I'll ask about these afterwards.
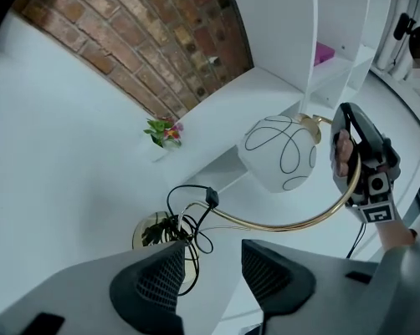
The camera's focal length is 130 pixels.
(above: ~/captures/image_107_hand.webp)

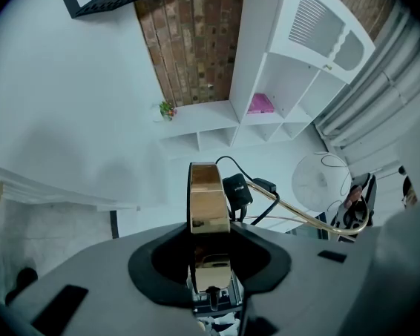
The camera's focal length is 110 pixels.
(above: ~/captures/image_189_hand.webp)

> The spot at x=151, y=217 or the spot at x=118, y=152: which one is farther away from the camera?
the spot at x=151, y=217
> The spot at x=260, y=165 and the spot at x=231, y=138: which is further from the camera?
the spot at x=260, y=165
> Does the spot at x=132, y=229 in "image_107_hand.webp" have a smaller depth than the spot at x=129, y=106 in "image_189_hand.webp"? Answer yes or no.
yes
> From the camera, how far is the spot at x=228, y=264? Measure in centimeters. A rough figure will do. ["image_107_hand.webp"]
50 cm
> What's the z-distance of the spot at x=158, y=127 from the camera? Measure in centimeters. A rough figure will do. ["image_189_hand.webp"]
61 cm
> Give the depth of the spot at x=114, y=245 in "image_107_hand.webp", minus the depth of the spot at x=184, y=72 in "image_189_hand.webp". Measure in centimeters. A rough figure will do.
-37 cm
